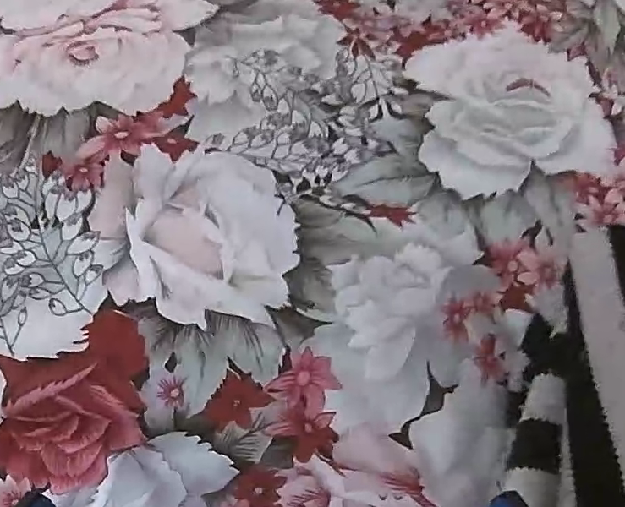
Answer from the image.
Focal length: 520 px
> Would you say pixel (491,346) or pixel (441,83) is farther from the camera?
pixel (441,83)
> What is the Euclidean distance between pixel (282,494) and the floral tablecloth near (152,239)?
roughly 12 cm
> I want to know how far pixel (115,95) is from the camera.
roughly 24 cm
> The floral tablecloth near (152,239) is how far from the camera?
roughly 22 cm
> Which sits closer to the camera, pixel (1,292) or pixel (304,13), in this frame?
pixel (1,292)
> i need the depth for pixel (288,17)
roughly 28 cm
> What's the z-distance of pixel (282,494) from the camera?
roughly 18 cm
